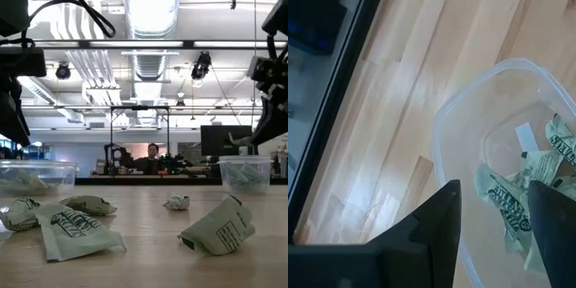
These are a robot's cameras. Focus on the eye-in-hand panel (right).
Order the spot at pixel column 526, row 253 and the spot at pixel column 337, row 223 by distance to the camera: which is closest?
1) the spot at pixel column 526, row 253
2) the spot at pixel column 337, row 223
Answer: 1
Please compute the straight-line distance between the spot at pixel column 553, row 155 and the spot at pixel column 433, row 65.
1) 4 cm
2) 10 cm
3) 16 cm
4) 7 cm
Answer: 3
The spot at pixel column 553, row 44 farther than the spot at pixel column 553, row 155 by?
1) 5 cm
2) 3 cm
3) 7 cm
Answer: 2
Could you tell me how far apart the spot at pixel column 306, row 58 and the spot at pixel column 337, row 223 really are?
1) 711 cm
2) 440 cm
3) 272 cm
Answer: 3
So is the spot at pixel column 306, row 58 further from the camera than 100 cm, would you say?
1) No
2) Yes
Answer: 2
